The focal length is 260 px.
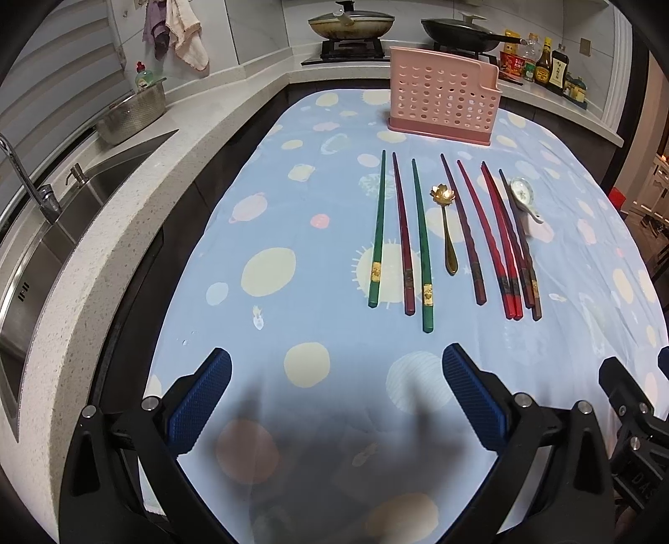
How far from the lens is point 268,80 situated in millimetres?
516

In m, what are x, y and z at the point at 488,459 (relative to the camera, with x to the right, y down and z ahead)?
(0.104, 0.127, 0.116)

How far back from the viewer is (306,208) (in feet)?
0.871

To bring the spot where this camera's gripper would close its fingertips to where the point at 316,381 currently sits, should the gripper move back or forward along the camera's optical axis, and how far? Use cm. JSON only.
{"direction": "forward", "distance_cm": 3.5}

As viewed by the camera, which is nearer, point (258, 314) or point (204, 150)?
point (258, 314)

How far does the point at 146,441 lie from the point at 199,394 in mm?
33

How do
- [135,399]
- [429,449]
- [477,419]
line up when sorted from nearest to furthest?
1. [477,419]
2. [429,449]
3. [135,399]

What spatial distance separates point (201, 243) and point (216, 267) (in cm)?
4.8

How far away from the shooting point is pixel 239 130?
0.404m

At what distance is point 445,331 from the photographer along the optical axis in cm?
17.8

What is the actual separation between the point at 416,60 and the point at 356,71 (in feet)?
1.270

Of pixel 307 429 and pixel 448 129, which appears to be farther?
pixel 448 129

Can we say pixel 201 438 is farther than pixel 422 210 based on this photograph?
No

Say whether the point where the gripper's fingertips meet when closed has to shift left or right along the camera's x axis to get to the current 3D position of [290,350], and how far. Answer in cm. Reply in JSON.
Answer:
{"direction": "left", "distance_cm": 3.2}

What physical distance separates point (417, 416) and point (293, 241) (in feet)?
0.599

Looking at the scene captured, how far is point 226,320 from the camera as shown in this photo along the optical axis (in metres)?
0.198

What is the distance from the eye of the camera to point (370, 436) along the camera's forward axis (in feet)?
0.460

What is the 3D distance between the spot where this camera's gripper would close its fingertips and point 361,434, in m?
0.073

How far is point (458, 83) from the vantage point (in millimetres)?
274

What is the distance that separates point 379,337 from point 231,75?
825 millimetres

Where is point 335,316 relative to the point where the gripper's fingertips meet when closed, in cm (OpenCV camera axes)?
(0.1, -0.1, 6.3)

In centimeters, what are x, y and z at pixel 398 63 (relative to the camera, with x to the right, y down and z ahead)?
(9.4, -30.6, 27.6)

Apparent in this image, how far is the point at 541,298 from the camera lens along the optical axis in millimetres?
181

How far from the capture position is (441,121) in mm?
337

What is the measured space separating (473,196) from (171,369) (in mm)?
359

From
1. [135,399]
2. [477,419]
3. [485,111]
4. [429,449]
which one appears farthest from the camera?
[485,111]

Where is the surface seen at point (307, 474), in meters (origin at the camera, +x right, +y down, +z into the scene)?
(-0.017, 0.130, 0.127)
